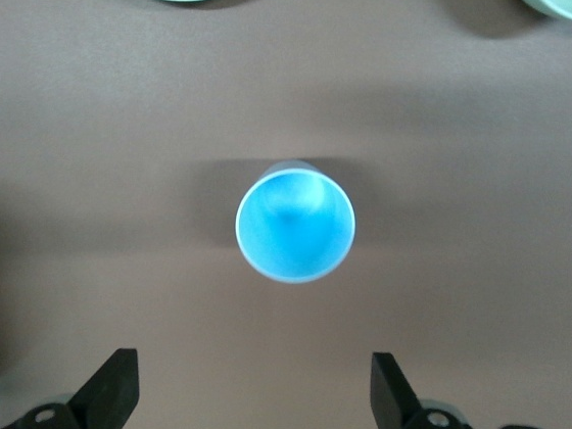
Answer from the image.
If you stretched a string from the point at (391, 165) straight to the point at (242, 303), how long would it be?
a. 180 mm b. 387 mm c. 84 mm d. 39 mm
-> a
Tell me how far it is between the point at (531, 155) and the point at (303, 12).
a. 401 mm b. 216 mm c. 744 mm
-> b
Please report the distance between the lens and the point at (303, 12).
a. 924 mm b. 287 mm c. 515 mm
-> b
What is the direct line distance between the point at (535, 35) and the point at (279, 186)?
a. 445 mm b. 222 mm
-> b
What's the distance to the point at (535, 35) from the camera position?
a. 297 mm b. 1054 mm c. 560 mm
-> a
